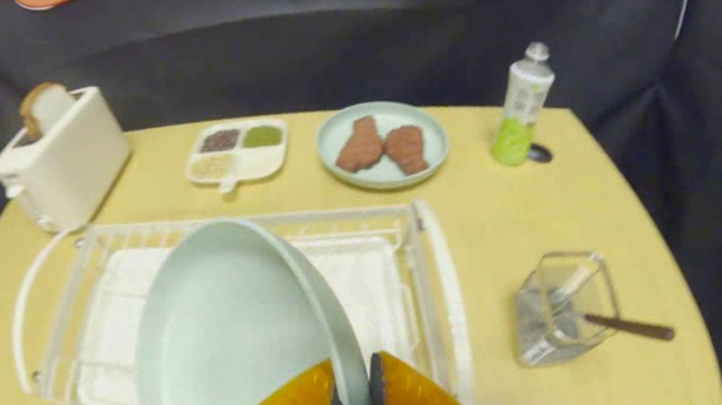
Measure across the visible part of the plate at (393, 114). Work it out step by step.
True span ≈ 20.6 cm
Opposite edges: (318, 146), (448, 146)
Span in pixels = 448 − 318 = 130 px
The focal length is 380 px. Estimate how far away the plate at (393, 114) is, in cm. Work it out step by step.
Depth = focal length × true span ÷ span in pixels = 380 × 20.6 ÷ 130 = 60.2 cm
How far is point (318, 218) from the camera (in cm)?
42.7
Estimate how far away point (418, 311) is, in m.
0.39
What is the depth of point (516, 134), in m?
0.51
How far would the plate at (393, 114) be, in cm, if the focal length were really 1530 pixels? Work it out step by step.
Depth = focal length × true span ÷ span in pixels = 1530 × 20.6 ÷ 130 = 242.4 cm
